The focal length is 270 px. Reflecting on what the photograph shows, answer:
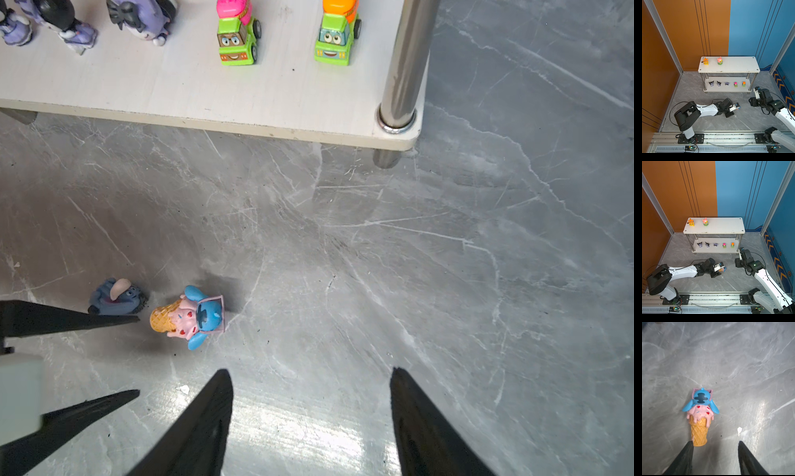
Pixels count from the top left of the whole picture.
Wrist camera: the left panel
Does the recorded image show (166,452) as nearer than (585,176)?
Yes

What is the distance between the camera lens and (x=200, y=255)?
0.279 m

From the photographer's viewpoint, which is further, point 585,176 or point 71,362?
point 71,362

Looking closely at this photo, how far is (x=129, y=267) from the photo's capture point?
28.5cm

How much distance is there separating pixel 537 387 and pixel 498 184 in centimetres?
16.6

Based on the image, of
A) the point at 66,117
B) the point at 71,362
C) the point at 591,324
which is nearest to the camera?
the point at 591,324

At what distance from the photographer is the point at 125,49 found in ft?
0.834

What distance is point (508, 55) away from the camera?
0.911 feet

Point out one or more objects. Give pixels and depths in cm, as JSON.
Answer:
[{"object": "grey-blue donkey", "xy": [116, 298], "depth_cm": 25.4}]

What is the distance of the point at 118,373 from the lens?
267 millimetres

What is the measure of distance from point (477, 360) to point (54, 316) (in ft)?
1.062

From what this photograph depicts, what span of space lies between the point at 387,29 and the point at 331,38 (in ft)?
0.188

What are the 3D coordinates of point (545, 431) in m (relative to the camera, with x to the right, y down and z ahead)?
(0.182, 0.144, 0.222)

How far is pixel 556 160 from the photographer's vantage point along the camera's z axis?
0.837 ft

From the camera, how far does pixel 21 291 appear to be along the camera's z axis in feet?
0.970

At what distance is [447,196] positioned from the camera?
260mm

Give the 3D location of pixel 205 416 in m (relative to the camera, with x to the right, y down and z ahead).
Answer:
(-0.030, 0.045, 0.073)

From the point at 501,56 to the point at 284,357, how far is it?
360 mm
